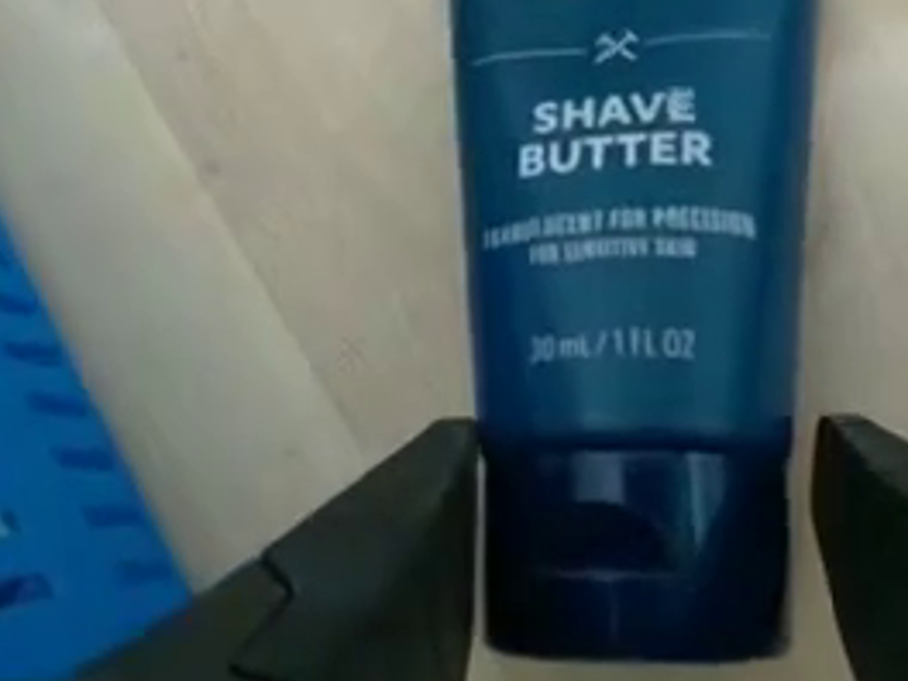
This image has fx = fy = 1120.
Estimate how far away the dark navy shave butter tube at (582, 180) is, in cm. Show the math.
True span ≈ 3.3 cm
Endpoints: (462, 180), (806, 180)
Span in pixels = 806 - 462 = 344 px
Depth = focal length × true span / span in pixels = 1120 × 3.3 / 344 = 10.7 cm
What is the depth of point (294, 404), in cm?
13.1
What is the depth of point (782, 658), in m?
0.11
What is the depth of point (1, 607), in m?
0.09
